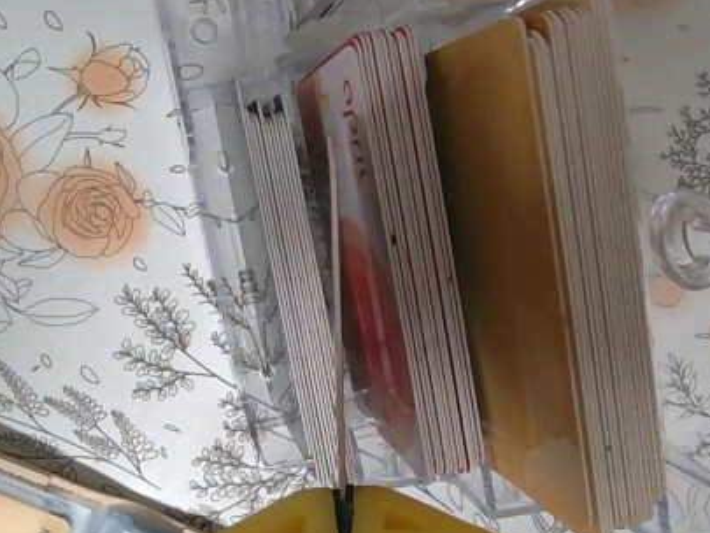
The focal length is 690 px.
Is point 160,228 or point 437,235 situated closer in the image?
point 437,235

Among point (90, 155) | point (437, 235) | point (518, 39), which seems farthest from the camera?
point (90, 155)

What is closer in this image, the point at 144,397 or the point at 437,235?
the point at 437,235

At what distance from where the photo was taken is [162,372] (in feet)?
0.668

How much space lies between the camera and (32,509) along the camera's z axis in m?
0.196

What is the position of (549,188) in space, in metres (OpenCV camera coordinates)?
(0.030, -0.012, 0.105)

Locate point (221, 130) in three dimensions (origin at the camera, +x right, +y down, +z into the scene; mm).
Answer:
(-38, -39, 195)

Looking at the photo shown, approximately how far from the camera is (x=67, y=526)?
0.198 metres

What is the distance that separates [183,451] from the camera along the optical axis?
20.8 centimetres

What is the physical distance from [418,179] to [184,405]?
0.118m

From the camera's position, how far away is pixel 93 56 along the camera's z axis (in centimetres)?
18.9

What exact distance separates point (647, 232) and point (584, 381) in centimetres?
11.8

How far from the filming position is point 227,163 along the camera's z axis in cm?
19.7

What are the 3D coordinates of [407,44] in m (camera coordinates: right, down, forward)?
(0.009, -0.039, 0.121)

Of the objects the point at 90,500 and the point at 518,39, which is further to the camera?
the point at 90,500

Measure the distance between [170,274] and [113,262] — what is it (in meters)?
0.017

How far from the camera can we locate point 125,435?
0.674 ft

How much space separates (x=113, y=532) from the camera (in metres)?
0.200

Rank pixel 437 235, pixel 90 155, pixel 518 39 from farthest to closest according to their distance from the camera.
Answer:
1. pixel 90 155
2. pixel 437 235
3. pixel 518 39

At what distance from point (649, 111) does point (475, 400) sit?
0.380 feet

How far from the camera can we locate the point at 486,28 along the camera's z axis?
110mm

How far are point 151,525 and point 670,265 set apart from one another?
0.178 metres

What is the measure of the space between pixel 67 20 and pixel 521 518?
203 millimetres
